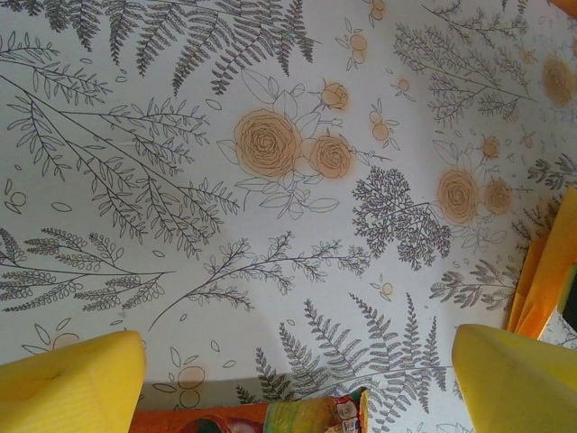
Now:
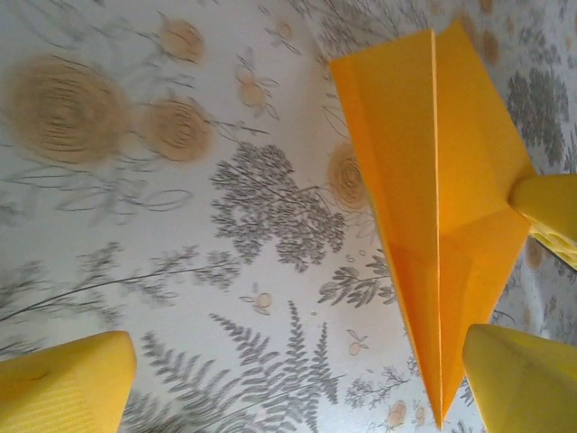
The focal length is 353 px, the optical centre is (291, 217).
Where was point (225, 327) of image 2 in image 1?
[359, 305]
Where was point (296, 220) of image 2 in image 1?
[412, 228]
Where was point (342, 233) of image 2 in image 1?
[448, 242]
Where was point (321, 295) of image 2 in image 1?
[432, 292]
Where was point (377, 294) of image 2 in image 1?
[480, 299]
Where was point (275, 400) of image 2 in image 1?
[394, 374]
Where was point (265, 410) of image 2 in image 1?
[386, 381]
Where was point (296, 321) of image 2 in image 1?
[411, 310]
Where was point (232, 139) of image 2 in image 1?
[366, 163]
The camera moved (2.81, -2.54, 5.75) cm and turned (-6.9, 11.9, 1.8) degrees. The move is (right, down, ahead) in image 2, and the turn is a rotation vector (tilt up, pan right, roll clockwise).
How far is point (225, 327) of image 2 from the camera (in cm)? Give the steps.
Same point in image 1: (359, 305)
Lens distortion: small
Corrected for the turn = (359, 305) rotated by (6.9, -11.9, -1.8) degrees = (286, 259)
Parallax in y = 259 − 327 = -68 px
Pixels from centre = 259 − 217 = 42 px
Depth = (focal length × move down − pixels from centre × move ahead) / parallax = (353 × (-2.54) − 42 × 5.75) / (-68) = (-896.62 − 241.5) / (-68) = -1138.12 / (-68) = 16.7 cm
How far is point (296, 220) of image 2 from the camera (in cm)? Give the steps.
Same point in image 1: (412, 228)
Lens distortion: small
Corrected for the turn = (412, 228) rotated by (6.9, -11.9, -1.8) degrees = (334, 183)
Parallax in x = 334 − 296 = 38 px
Pixels from centre = 334 − 291 = 43 px
Depth = (focal length × move right − pixels from centre × move ahead) / parallax = (353 × 2.81 − 43 × 5.75) / 38 = (991.93 − 247.25) / 38 = 744.68 / 38 = 19.6 cm
